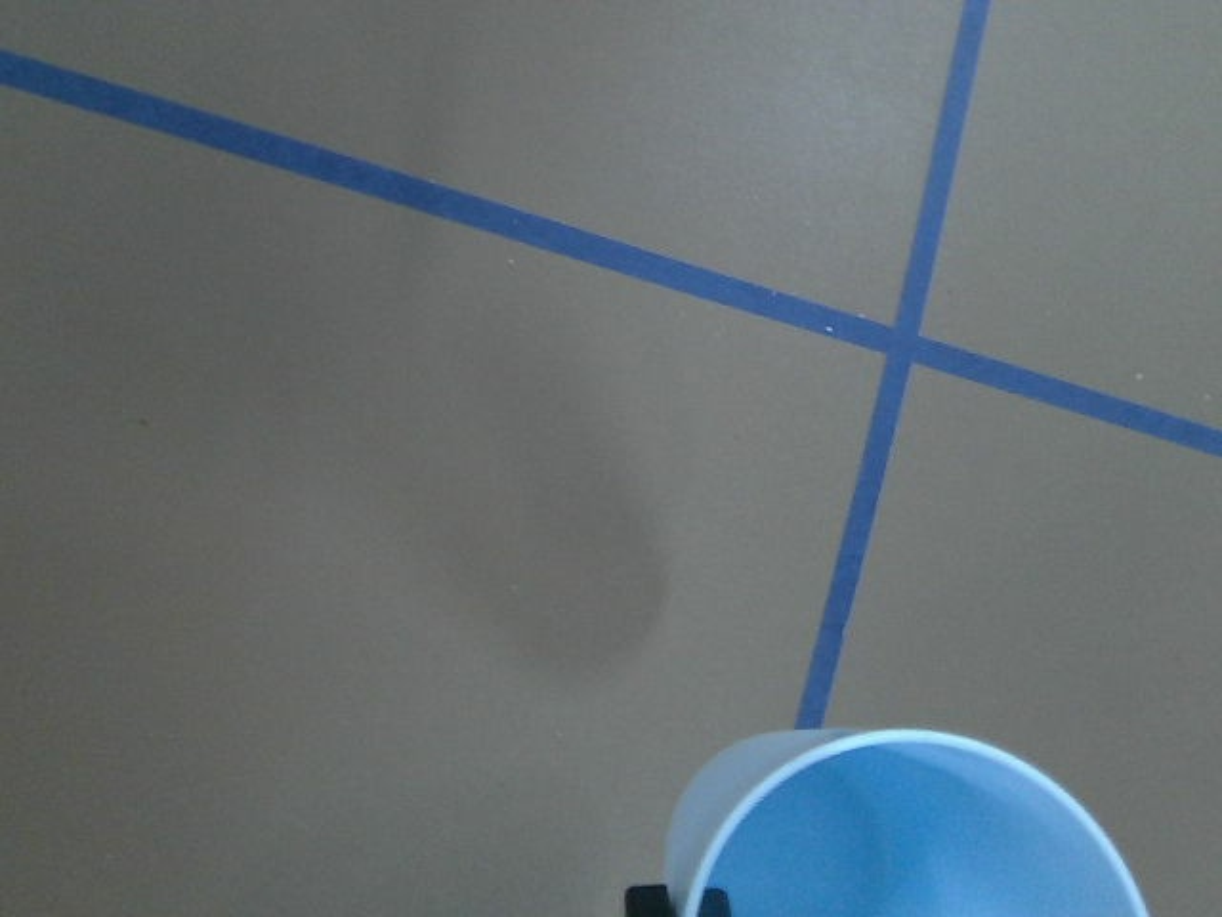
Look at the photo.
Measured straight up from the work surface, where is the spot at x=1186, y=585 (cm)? Its height is 0.0 centimeters.
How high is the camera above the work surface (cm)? The camera is at 28.8 centimeters.
